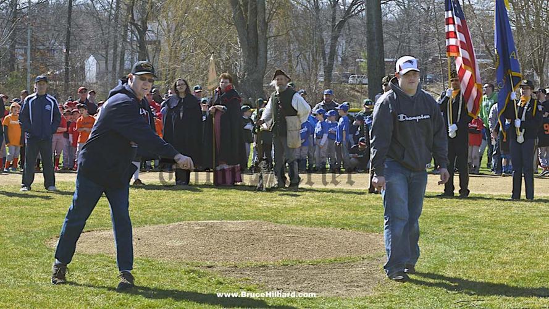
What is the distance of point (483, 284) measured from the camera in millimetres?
7496

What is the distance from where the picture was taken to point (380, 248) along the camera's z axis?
30.8ft

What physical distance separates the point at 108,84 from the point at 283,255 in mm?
50212

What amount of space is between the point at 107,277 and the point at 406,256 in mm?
2877

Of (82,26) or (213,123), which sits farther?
(82,26)

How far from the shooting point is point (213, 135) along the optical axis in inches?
640

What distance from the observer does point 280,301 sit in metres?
6.86

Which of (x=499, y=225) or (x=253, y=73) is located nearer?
(x=499, y=225)

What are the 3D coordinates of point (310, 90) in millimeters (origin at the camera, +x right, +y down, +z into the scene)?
(1842, -3231, 40469)

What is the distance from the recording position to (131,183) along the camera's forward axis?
54.4 feet

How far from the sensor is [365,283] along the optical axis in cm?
758

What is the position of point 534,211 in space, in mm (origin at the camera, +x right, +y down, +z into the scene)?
(4054, 881, 12484)

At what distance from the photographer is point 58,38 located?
6694 cm

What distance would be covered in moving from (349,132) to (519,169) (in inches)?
271

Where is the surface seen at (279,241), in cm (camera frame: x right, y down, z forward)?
(6, 105, 966)

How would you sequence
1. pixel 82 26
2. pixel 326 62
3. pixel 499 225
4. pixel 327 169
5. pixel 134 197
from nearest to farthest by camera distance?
pixel 499 225 → pixel 134 197 → pixel 327 169 → pixel 326 62 → pixel 82 26

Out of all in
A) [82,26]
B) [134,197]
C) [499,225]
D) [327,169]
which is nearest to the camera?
[499,225]

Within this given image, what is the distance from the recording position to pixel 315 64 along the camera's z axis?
42000 mm

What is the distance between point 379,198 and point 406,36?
53963 mm

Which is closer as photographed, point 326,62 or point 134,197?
point 134,197

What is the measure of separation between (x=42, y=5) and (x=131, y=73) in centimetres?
5418

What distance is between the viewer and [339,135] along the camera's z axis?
20.0 m

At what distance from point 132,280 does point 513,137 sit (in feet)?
28.4
